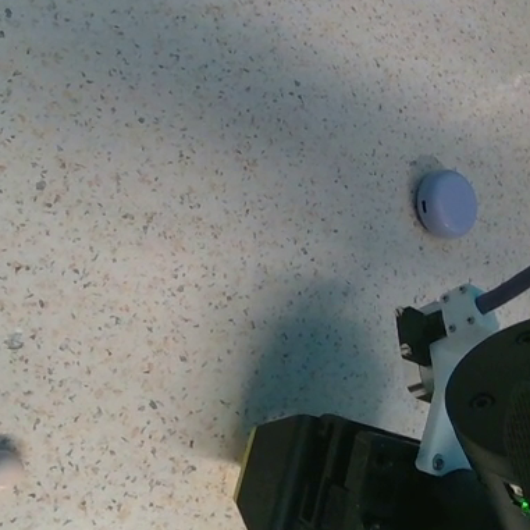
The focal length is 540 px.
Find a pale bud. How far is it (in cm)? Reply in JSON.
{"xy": [6, 463], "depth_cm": 22.1}
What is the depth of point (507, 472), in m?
0.12
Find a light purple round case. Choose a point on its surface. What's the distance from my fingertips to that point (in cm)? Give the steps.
Where the fingertips would meet: at (249, 413), depth: about 9.3 cm
Light purple round case: at (445, 202), depth: about 36.9 cm
Ahead = object depth - fingertip depth = 36.9 - 9.3 = 27.6 cm
Right of the fingertips: about 13.8 cm
Down from the fingertips: about -4.3 cm
Distance = sqrt(ahead^2 + right^2 + down^2) = sqrt(27.6^2 + 13.8^2 + (-4.3)^2) = 31.2 cm
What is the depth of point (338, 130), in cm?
35.5
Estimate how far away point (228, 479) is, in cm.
27.8
